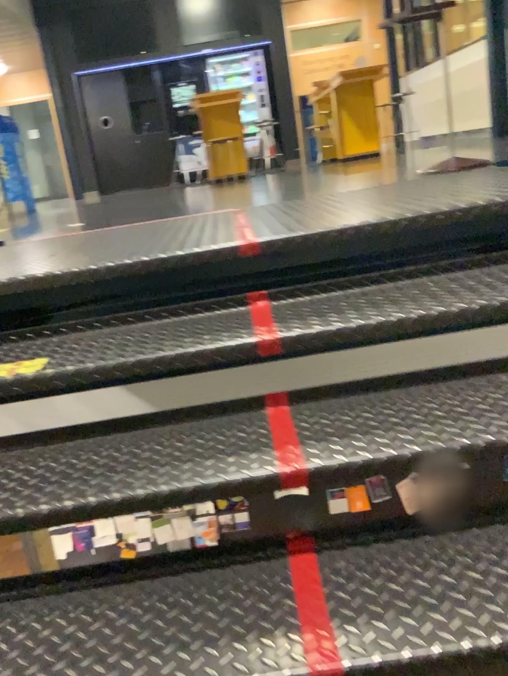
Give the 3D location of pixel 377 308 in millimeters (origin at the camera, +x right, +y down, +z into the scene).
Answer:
(280, -67, 1550)

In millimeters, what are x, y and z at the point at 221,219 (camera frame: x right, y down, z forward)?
(-116, -423, 2424)

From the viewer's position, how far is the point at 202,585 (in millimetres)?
1206

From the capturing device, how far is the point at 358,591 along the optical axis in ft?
3.68

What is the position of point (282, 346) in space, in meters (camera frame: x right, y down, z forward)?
(0.06, 0.02, 1.49)

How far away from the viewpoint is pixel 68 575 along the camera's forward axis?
4.14 feet

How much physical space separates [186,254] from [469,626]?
1063mm

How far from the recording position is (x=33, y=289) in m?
1.76

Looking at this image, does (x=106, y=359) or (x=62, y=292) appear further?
(x=62, y=292)

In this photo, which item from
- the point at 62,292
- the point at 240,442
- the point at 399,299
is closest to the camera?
the point at 240,442

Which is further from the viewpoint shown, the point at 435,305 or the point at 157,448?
the point at 435,305

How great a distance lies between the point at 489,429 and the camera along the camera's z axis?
1.27 meters

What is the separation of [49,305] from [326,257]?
0.77 meters

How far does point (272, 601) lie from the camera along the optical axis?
114 centimetres

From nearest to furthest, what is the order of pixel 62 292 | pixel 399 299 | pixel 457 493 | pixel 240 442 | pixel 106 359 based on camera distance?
pixel 457 493 < pixel 240 442 < pixel 106 359 < pixel 399 299 < pixel 62 292

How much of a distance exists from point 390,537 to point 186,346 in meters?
0.58

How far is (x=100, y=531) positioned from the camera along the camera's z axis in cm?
125

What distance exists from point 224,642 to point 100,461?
0.48 m

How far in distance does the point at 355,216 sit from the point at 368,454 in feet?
2.91

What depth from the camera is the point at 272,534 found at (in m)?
1.27

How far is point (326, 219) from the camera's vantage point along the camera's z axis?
1.98 metres

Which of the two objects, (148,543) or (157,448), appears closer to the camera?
(148,543)

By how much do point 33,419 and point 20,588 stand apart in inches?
46.5
